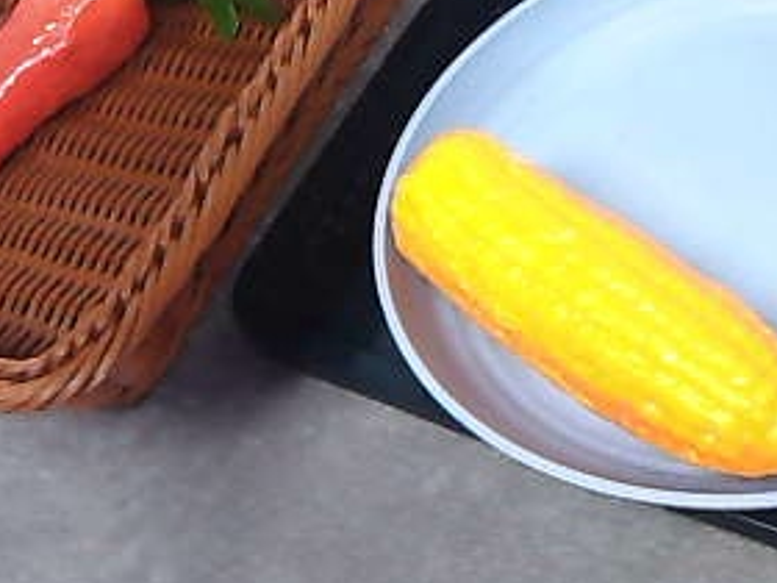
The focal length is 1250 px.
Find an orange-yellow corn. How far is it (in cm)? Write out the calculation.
Pixel: (650, 342)
Edges: (567, 389), (662, 248)
Span in the image = sqrt((662 - 567)^2 + (389 - 248)^2) = 170 px
Real span: about 4.1 cm
Distance = focal length * real span / span in the image = 1250 * 4.1 / 170 = 30.1 cm
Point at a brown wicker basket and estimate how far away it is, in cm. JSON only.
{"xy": [56, 287], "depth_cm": 41.3}
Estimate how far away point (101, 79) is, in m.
0.454
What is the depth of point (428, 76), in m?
0.428
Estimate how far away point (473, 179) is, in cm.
32.9
